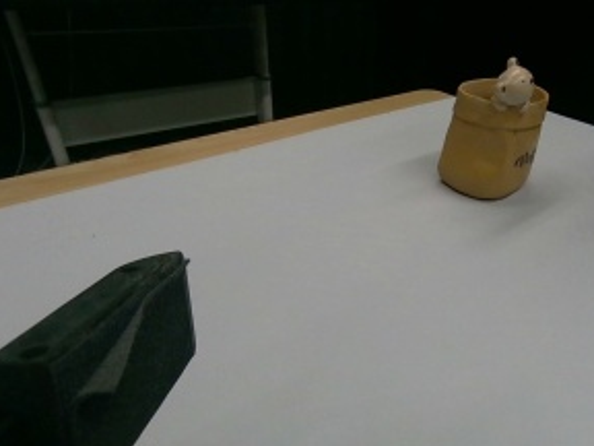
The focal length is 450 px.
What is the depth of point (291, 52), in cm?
196.2
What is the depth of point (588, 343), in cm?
24.3
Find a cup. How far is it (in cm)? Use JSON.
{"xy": [489, 145], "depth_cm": 34.4}
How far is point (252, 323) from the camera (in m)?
0.240
